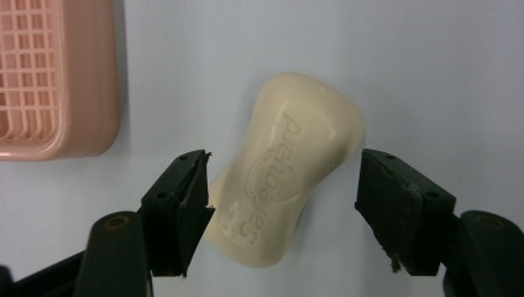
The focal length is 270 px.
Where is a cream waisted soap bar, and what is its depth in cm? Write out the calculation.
Pixel: (307, 128)
Endpoints: (221, 251), (329, 88)
Span in the image = √((329 − 221)² + (251 − 88)²) = 196 px
Real span ≈ 9.1 cm
Distance = focal length × real span ÷ span in the image = 270 × 9.1 ÷ 196 = 12.5 cm
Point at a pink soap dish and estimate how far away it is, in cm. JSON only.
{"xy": [58, 97], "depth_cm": 12.4}
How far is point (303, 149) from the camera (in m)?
0.12
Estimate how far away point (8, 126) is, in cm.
14.6
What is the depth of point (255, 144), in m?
0.12
